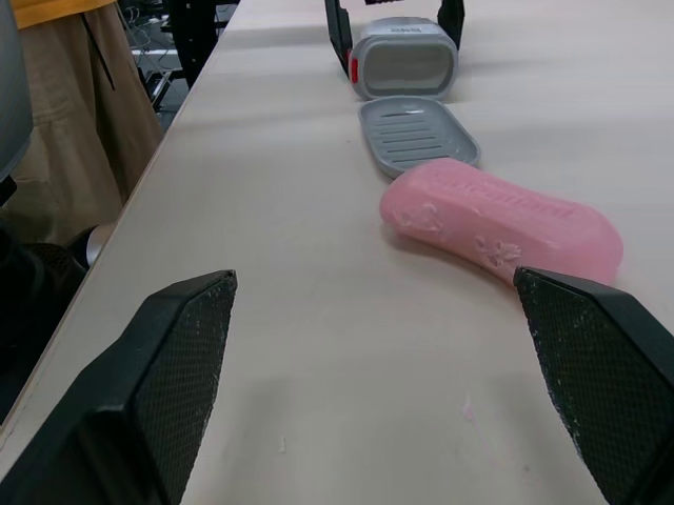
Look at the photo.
camera to point [363, 430] distance pls
Give it in millimetres. A rough figure will do. 106
I want to know how far point [20, 396] is from the camera. Give it in millimetres. A rough figure will do. 122
What's the depth to point [593, 301] (millimetres)? A rough figure will do. 73
For this image, determine the depth of point [611, 283]. Give it in millimetres. A rough figure will do. 139
Work out how far point [450, 449] is from the camera's viewpoint. Give it in millimetres. A rough figure will do. 100
